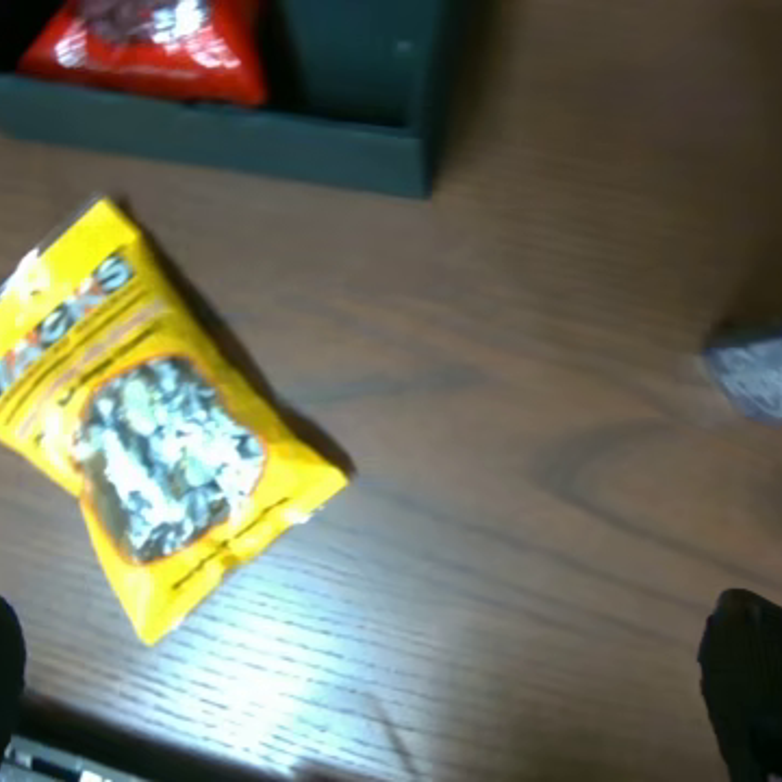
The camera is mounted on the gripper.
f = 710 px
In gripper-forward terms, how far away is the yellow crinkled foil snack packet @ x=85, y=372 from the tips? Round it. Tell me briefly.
Looks like 8 in.
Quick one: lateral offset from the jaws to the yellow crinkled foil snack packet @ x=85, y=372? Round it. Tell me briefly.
5 in to the left.
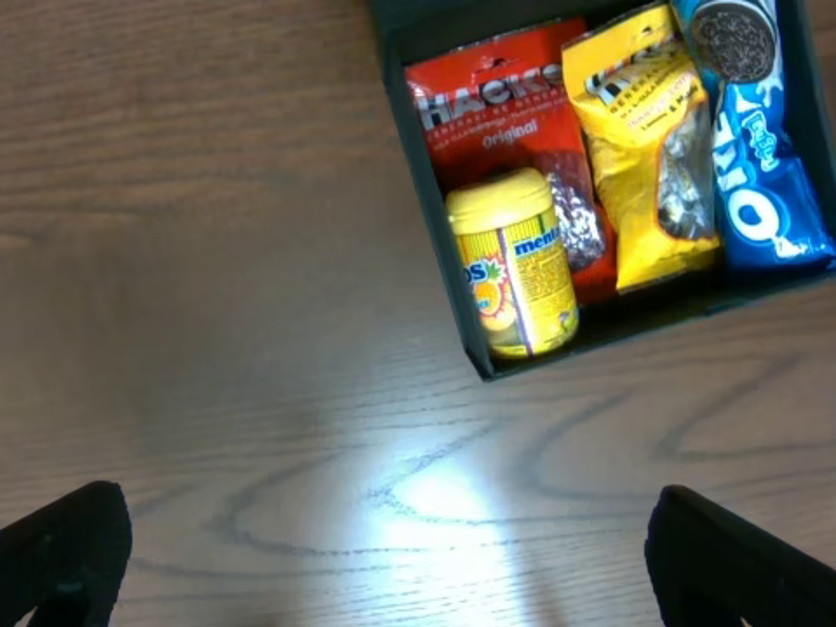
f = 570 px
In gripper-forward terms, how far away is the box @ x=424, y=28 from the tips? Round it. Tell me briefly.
Looks like 10 in.
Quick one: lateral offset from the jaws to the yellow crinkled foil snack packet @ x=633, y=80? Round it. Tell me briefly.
5 in to the right.
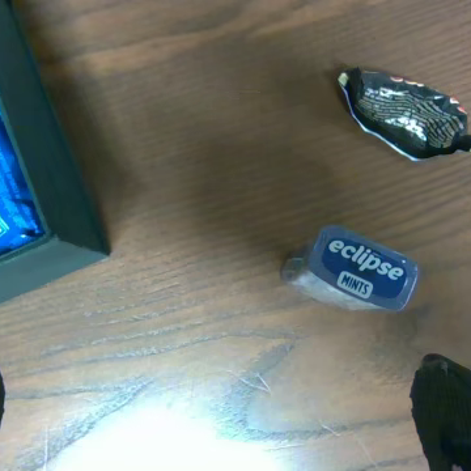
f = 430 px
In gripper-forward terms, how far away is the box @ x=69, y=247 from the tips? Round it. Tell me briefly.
Looks like 4 in.
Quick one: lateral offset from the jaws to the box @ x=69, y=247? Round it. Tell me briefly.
2 in to the left.
